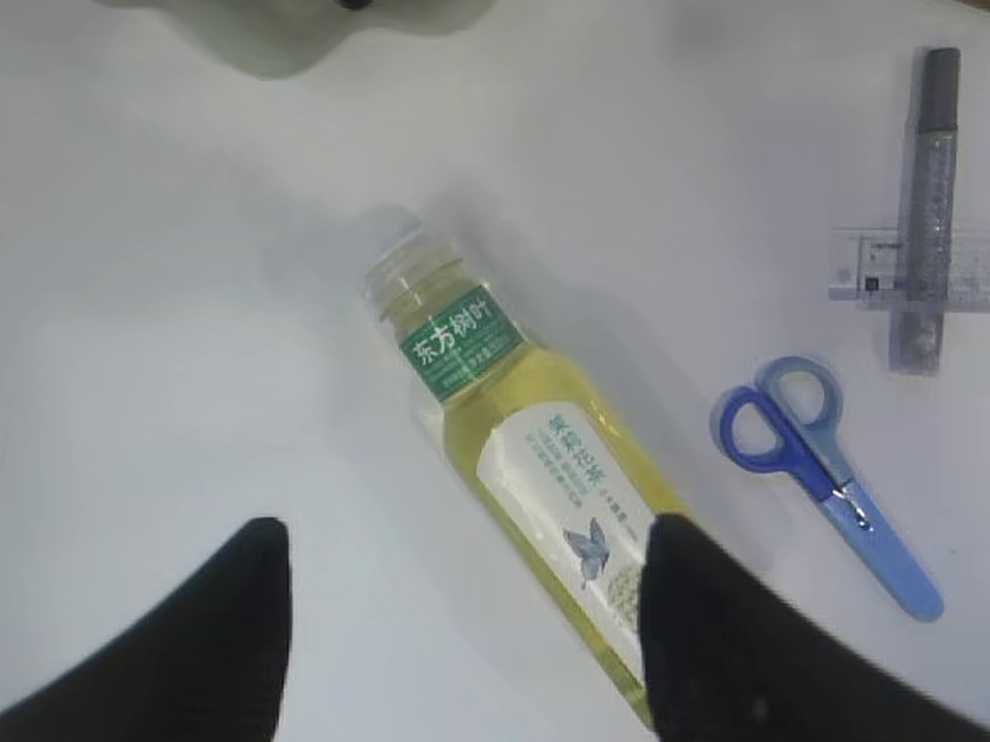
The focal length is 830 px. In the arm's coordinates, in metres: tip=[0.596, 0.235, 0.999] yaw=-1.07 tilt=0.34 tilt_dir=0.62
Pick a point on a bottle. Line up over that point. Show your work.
Bottle: at (526, 457)
Going straight down, the gripper lands at: (480, 431)
Offset right in the picture ~ 0.017 m
Offset up in the picture ~ -0.008 m
Picture right, in the arm's axes = (cos(yaw), sin(yaw)) = (cos(-1.07), sin(-1.07)) = (0.480, -0.877)
Picture up, in the arm's axes = (-sin(yaw), cos(yaw)) = (0.877, 0.480)
Move = offset right * picture right + offset up * picture up = 0.017 * (0.480, -0.877) + (-0.008) * (0.877, 0.480) = (0.001, -0.019) m
New position = tip + move = (0.596, 0.235) + (0.001, -0.019) = (0.597, 0.216) m
Length of the move = sqrt(0.001**2 + (-0.019)**2) = 0.019 m
Lined up to begin with (within 0.02 m)? 0.019 < 0.02, so yes
